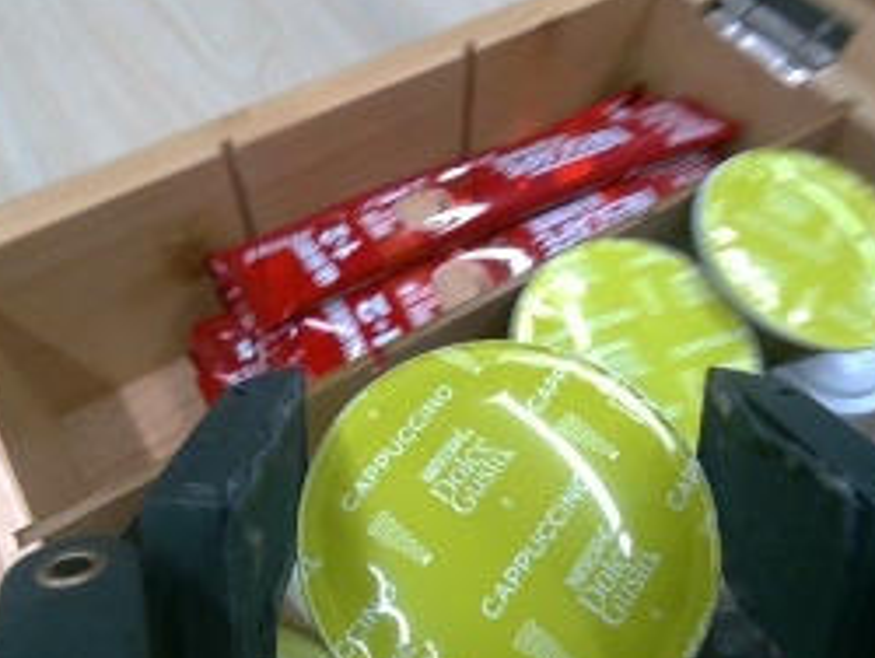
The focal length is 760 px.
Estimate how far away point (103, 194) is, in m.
0.17
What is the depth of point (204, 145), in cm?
17.9
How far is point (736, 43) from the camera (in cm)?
21.0
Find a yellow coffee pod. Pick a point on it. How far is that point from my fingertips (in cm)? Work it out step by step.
Where the fingertips would meet: pixel (496, 414), depth ≈ 11.2 cm
Yellow coffee pod: pixel (512, 551), depth ≈ 7.8 cm
Forward = object depth - fingertip depth = 7.8 - 11.2 = -3.4 cm
Right of the fingertips ≈ -0.1 cm
Down from the fingertips ≈ 1.2 cm
Distance = √(forward² + right² + down²) = √((-3.4)² + (-0.1)² + 1.2²) = 3.6 cm
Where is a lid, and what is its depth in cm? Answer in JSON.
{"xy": [621, 306], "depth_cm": 15.7}
